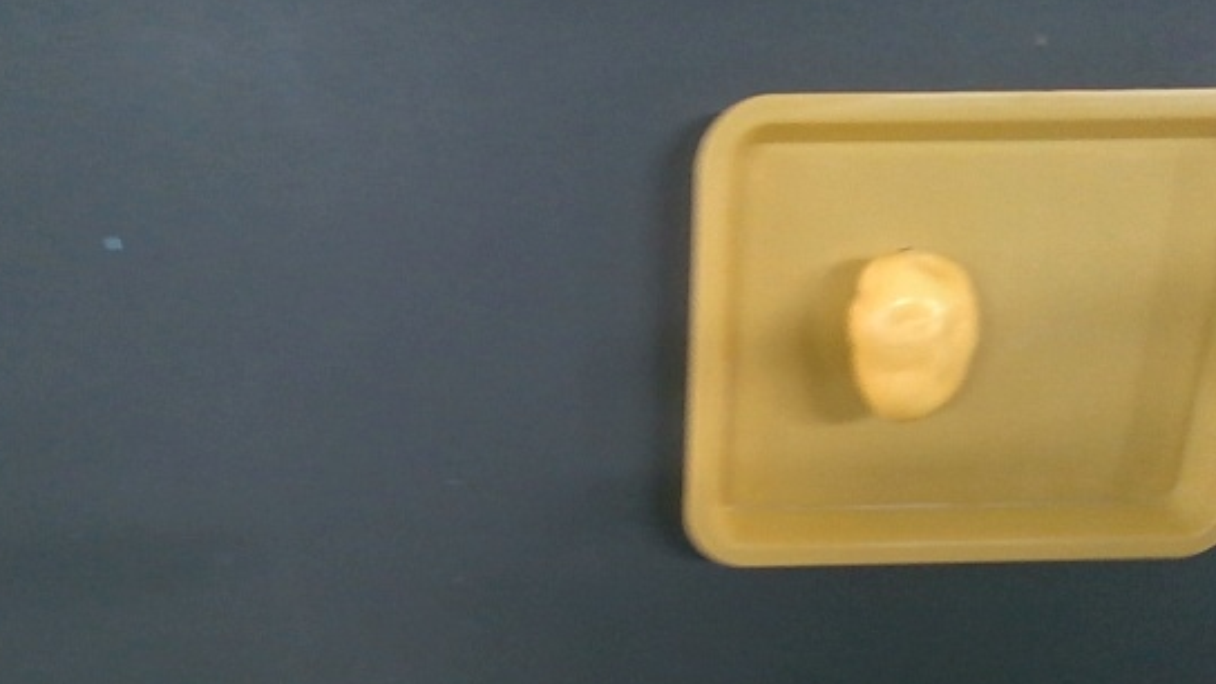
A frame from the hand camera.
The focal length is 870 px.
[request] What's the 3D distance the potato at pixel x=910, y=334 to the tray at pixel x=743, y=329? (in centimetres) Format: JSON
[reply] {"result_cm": 9.0}
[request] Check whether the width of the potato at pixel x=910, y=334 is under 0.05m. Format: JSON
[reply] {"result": false}
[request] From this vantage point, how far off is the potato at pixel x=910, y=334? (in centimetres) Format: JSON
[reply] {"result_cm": 45.4}
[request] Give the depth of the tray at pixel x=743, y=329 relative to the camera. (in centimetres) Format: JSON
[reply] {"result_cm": 49.6}
